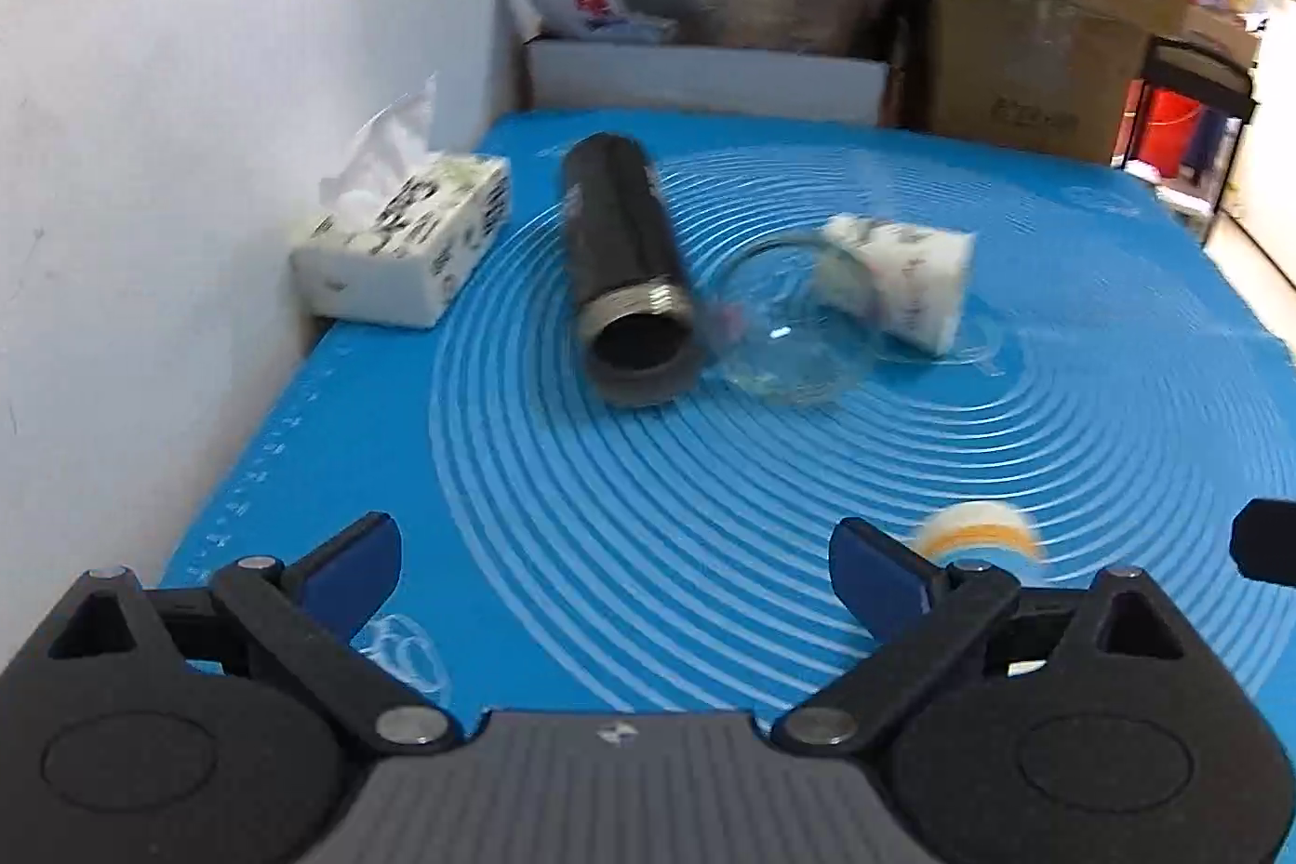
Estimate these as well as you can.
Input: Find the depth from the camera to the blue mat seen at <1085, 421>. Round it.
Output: 31 cm
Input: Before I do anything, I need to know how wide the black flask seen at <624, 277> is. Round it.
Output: 6 cm
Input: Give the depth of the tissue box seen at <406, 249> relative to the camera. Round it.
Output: 36 cm
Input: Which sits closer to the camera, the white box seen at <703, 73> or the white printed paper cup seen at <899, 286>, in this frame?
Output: The white printed paper cup
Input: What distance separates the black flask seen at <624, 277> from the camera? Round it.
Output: 31 cm
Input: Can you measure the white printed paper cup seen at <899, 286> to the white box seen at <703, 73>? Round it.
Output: 39 cm
